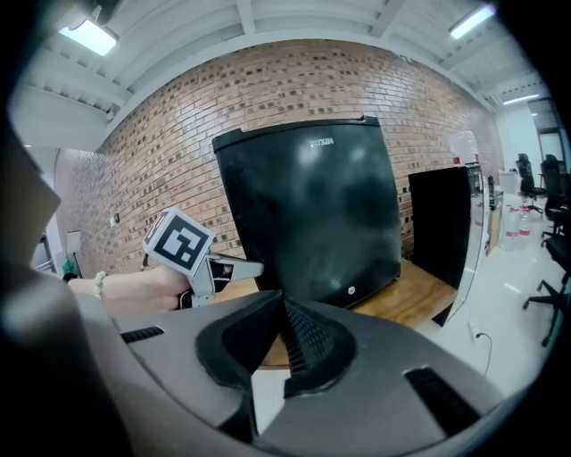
distance from the fridge at x=311, y=213 to point x=235, y=156	0.196 m
the fridge at x=311, y=213 depth from viewpoint	0.274 m
point x=390, y=115 to point x=301, y=236 straight line	1.299 m
measured depth of point x=390, y=115	0.733 m
point x=195, y=226 or point x=206, y=213 farther away	point x=206, y=213
